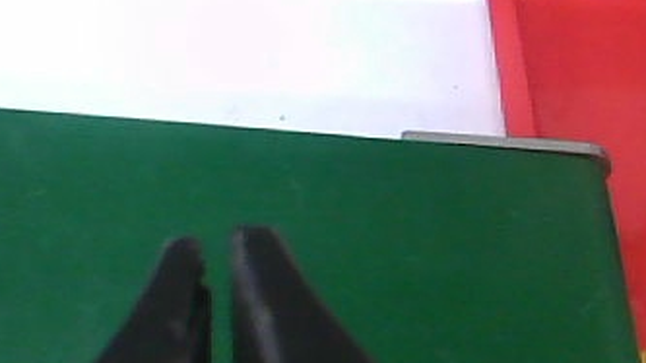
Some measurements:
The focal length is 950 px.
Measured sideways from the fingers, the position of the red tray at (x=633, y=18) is 9 inches to the right.
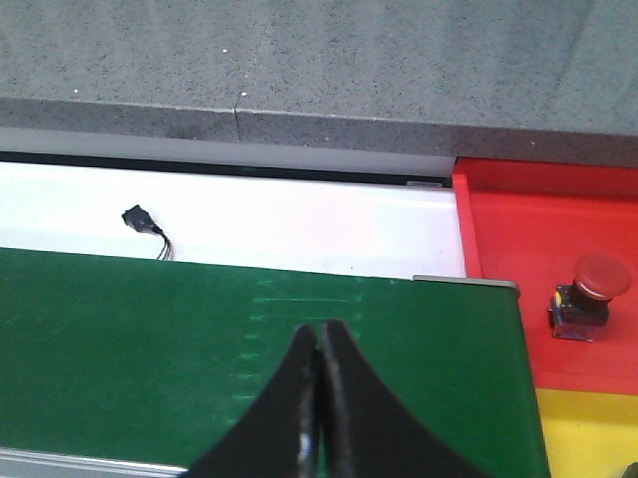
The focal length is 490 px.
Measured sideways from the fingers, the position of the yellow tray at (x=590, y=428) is 8 inches to the right.
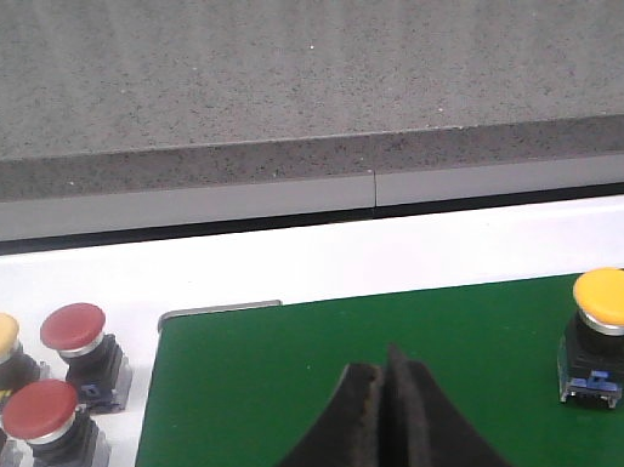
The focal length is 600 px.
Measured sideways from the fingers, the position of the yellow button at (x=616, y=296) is 5 inches to the right.
